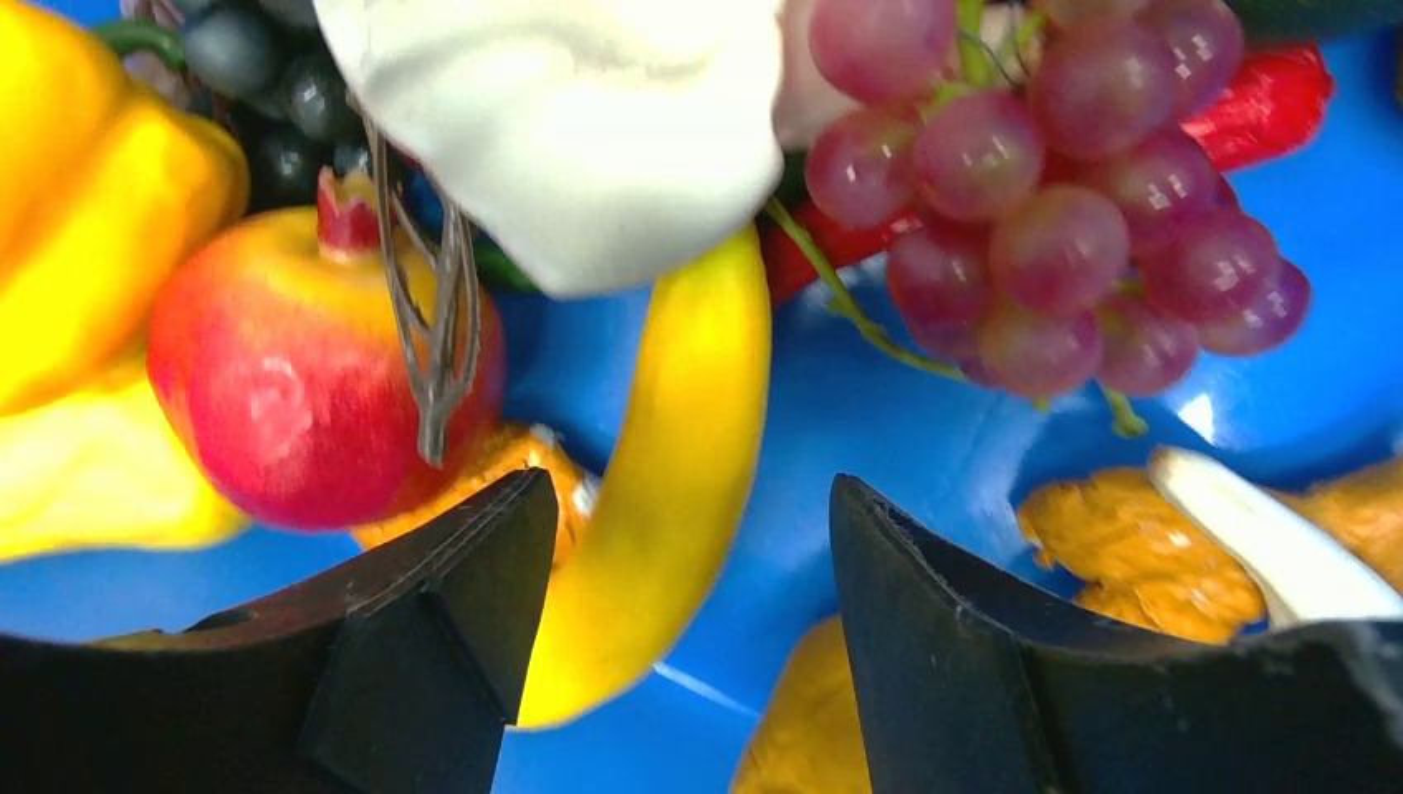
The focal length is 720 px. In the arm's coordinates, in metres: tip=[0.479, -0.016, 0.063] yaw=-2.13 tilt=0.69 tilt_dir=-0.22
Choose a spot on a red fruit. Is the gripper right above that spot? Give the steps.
Red fruit: at (275, 359)
Going straight down, the gripper lands at: (688, 484)
Error right in the picture ≈ -0.079 m
Error up in the picture ≈ 0.026 m
Picture right, in the arm's axes = (cos(yaw), sin(yaw)) = (cos(-2.13), sin(-2.13)) = (-0.531, -0.848)
Picture up, in the arm's axes = (-sin(yaw), cos(yaw)) = (0.848, -0.531)
Move = error right × picture right + error up × picture up = -0.079 × (-0.531, -0.848) + 0.026 × (0.848, -0.531) = (0.064, 0.053) m
Target = tip + move = (0.479, -0.016) + (0.064, 0.053) = (0.543, 0.037) m
Length of the move = √(0.064² + 0.053²) = 0.083 m
Lined up (within 0.02 m)? 0.083 ≥ 0.02, so no
